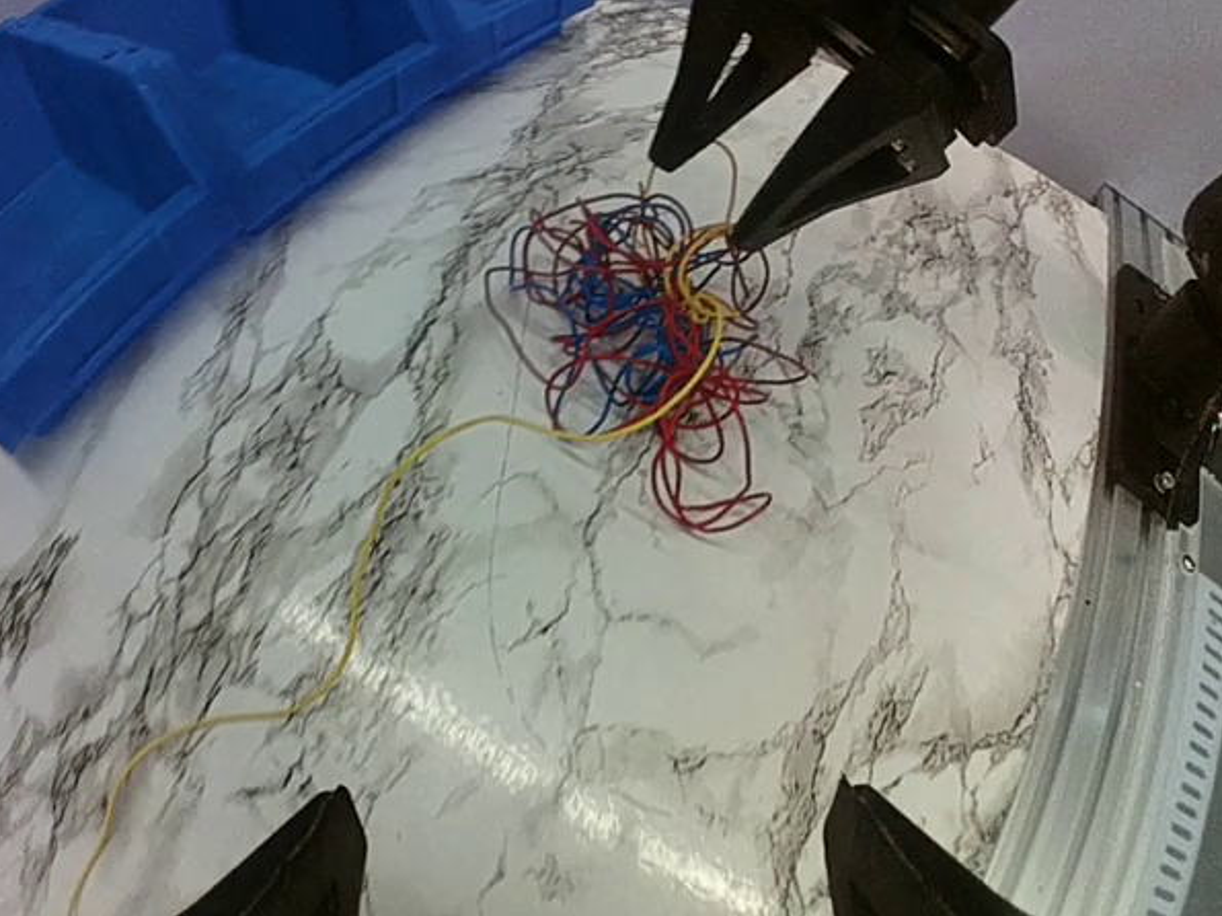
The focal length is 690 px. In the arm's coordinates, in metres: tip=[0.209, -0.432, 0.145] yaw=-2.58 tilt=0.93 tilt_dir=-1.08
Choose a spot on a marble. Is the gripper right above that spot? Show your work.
Marble: pixel (596, 723)
Spot straight below the gripper: (563, 824)
Error right in the picture ~ 0.012 m
Error up in the picture ~ 0.034 m
Picture right, in the arm's axes = (cos(yaw), sin(yaw)) = (cos(-2.58), sin(-2.58)) = (-0.846, -0.533)
Picture up, in the arm's axes = (-sin(yaw), cos(yaw)) = (0.533, -0.846)
Move = error right * picture right + error up * picture up = 0.012 * (-0.846, -0.533) + 0.034 * (0.533, -0.846) = (0.008, -0.035) m
Target = tip + move = (0.209, -0.432) + (0.008, -0.035) = (0.217, -0.467) m
Length of the move = sqrt(0.008**2 + (-0.035)**2) = 0.036 m
Lined up (within 0.02 m)? 0.036 >= 0.02, so no
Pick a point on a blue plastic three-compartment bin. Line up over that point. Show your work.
Blue plastic three-compartment bin: pixel (138, 124)
Spot straight below the gripper: (563, 824)
Error right in the picture ~ -0.201 m
Error up in the picture ~ 0.261 m
Picture right, in the arm's axes = (cos(yaw), sin(yaw)) = (cos(-2.58), sin(-2.58)) = (-0.846, -0.533)
Picture up, in the arm's axes = (-sin(yaw), cos(yaw)) = (0.533, -0.846)
Move = error right * picture right + error up * picture up = -0.201 * (-0.846, -0.533) + 0.261 * (0.533, -0.846) = (0.309, -0.114) m
Target = tip + move = (0.209, -0.432) + (0.309, -0.114) = (0.518, -0.546) m
Length of the move = sqrt(0.309**2 + (-0.114)**2) = 0.329 m
Lined up before the move (within 0.02 m)? 0.329 >= 0.02, so no
